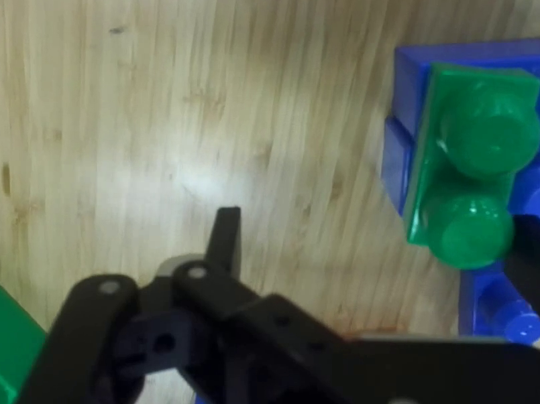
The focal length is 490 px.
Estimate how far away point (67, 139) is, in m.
0.223
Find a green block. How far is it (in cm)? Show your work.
Pixel: (481, 130)
Endpoints: (454, 266), (492, 70)
Apparent span = √((492 - 454)² + (266 - 70)²) = 200 px
Real span ≈ 6.2 cm
Depth = focal length × real span / apparent span = 490 × 6.2 / 200 = 15.2 cm
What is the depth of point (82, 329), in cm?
9.3
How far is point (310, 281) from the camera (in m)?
0.256
